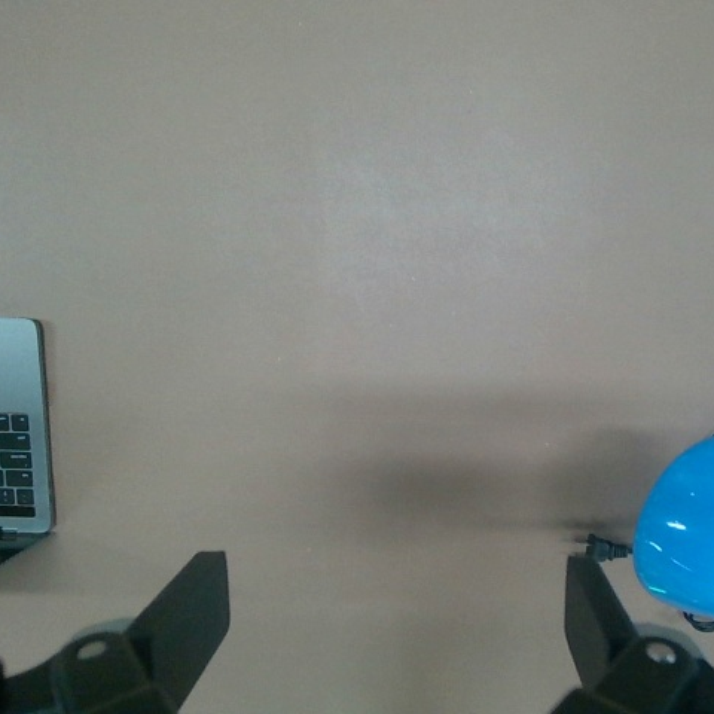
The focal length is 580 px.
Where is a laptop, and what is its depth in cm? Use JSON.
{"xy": [6, 435], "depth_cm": 55.0}
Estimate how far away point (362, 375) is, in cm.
54.7
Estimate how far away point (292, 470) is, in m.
0.56
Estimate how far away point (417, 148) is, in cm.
52.1
